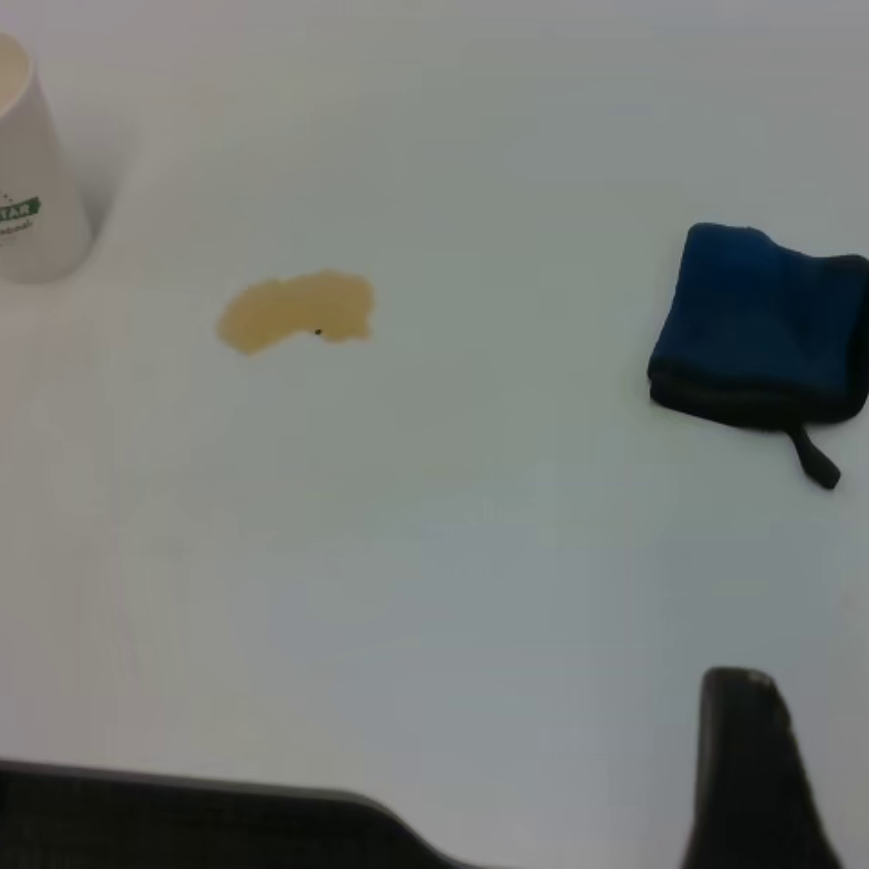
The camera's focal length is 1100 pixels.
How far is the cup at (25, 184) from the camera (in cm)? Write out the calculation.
Physical span ≈ 12.8 cm
Edge pixels: (25, 51), (25, 281)
Apparent span = 281 - 51 = 230 px
Depth = focal length × physical span / apparent span = 1100 × 12.8 / 230 = 61.2 cm
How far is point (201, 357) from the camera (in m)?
0.586
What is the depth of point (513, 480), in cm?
53.3
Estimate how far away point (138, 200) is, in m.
0.652
